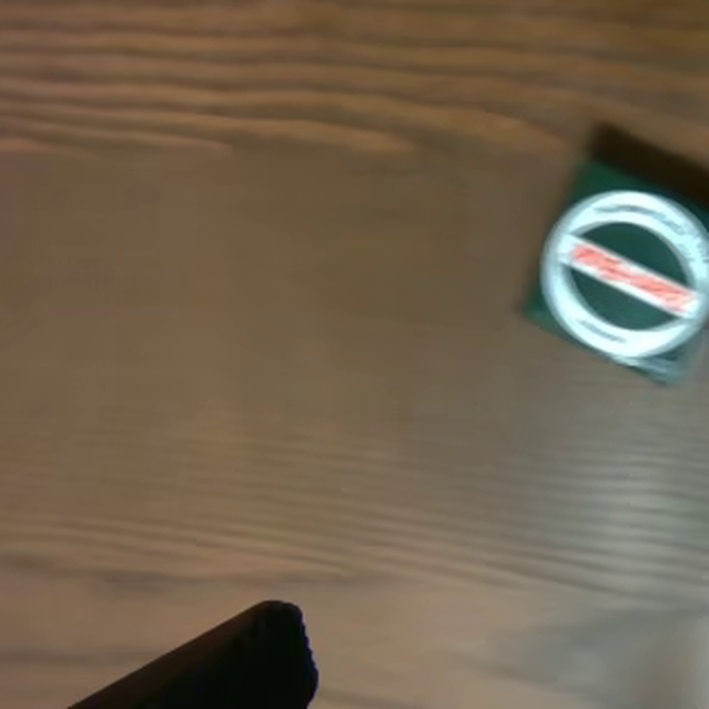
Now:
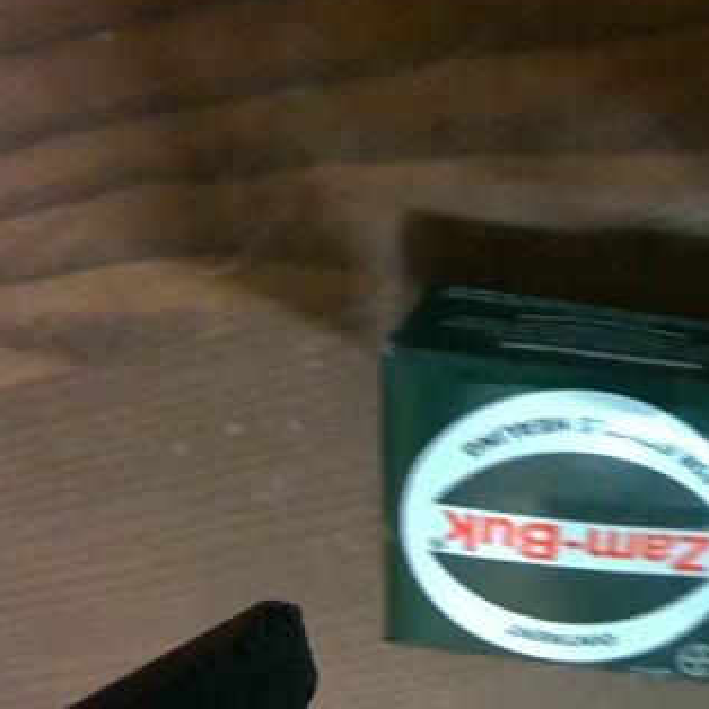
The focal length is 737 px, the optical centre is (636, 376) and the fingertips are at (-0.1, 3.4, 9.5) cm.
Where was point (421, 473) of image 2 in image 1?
[571, 217]
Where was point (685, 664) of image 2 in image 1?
[654, 371]
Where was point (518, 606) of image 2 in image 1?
[588, 306]
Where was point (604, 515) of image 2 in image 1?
[644, 265]
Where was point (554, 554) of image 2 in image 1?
[615, 278]
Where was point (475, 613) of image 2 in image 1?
[567, 305]
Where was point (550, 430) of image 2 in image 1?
[636, 212]
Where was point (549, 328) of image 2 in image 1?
[647, 180]
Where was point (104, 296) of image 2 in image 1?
[451, 121]
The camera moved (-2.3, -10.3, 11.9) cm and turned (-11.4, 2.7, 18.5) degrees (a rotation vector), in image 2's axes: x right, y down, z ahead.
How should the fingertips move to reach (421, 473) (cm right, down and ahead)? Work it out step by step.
Match in image 1: (571, 217)
Lens distortion: small
Without the rotation = (571, 217) rotated by (11.4, -2.7, -18.5) degrees = (456, 93)
Disparity in y = 93 - 473 = -380 px
Pixels from centre = 93 - 376 = -283 px
Depth = (focal length * move down - pixels from centre * move ahead) / disparity = (737 * (-10.3) - (-283) * 11.9) / (-380) = (-7591.1 - (-3367.7)) / (-380) = -4223.4 / (-380) = 11.1 cm
Right of the camera = (x - centre x) * depth / focal length = (421 - 636) * 11.1 / 737 = -3.2 cm
Down from the camera = (y - centre y) * depth / focal length = (473 - 376) * 11.1 / 737 = 1.5 cm
Offset = (right, down, depth) - fingertips = (-3.2, 1.5, 11.1) - (-0.1, 3.4, 9.5) = (-3.1, -1.9, 1.6) cm
Between the fingers? no
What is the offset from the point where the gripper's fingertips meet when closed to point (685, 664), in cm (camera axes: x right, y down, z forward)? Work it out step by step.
Match in image 1: (654, 371)
Lens distortion: small
Without the rotation = (654, 371) rotated by (11.4, -2.7, -18.5) degrees = (593, 225)
Disparity in y = 225 - 664 = -439 px
Pixels from centre = 225 - 376 = -151 px
Depth = (focal length * move down - pixels from centre * move ahead) / disparity = (737 * (-10.3) - (-151) * 11.9) / (-439) = (-7591.1 - (-1796.9)) / (-439) = -5794.2 / (-439) = 13.2 cm
Right of the camera = (x - centre x) * depth / focal length = (685 - 636) * 13.2 / 737 = 0.9 cm
Down from the camera = (y - centre y) * depth / focal length = (664 - 376) * 13.2 / 737 = 5.2 cm
Offset = (right, down, depth) - fingertips = (0.9, 5.2, 13.2) - (-0.1, 3.4, 9.5) = (1.0, 1.8, 3.7) cm
Between the fingers? no
